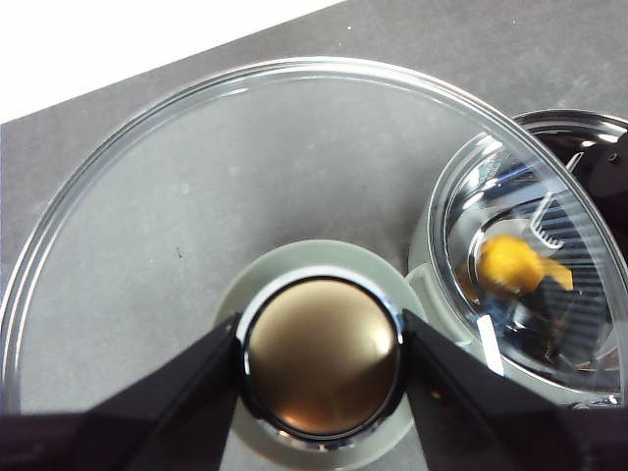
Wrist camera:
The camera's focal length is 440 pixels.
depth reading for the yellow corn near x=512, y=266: 0.406 m.
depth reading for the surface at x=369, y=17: 0.638 m.
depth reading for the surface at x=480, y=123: 0.173 m.
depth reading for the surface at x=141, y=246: 0.543 m.
